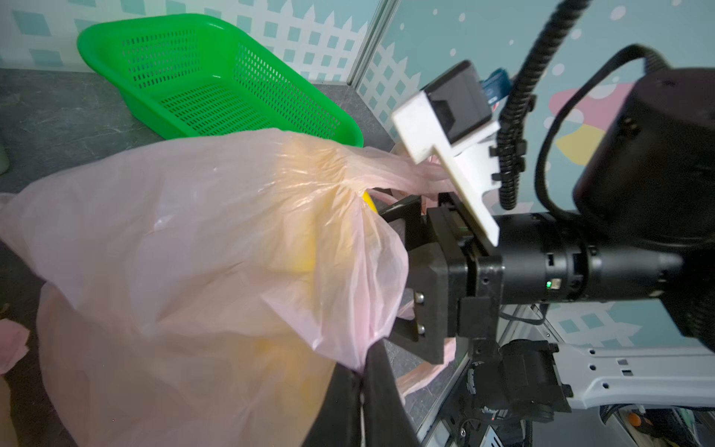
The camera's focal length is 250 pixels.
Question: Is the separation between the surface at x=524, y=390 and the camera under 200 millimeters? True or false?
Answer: false

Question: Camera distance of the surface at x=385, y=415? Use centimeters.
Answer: 6.0

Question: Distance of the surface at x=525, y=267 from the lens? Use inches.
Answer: 5.5

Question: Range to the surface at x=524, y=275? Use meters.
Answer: 0.140

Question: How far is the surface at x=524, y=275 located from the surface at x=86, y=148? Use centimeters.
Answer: 52.7

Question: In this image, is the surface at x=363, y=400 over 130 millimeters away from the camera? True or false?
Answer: false

